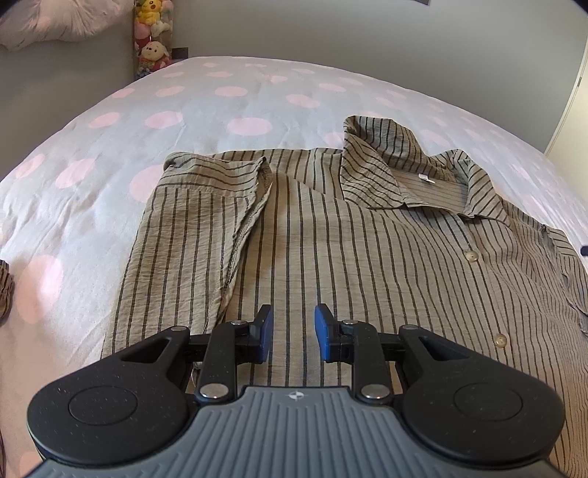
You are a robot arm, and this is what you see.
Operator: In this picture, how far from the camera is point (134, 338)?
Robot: around 0.149 m
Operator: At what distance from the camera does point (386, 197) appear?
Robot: around 0.292 m
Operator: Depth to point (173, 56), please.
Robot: around 1.399 m
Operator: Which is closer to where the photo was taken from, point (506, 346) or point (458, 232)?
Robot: point (506, 346)
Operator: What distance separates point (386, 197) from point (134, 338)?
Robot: around 0.276 m
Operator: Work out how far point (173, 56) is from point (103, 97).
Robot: around 0.582 m
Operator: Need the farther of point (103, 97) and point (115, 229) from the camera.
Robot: point (103, 97)
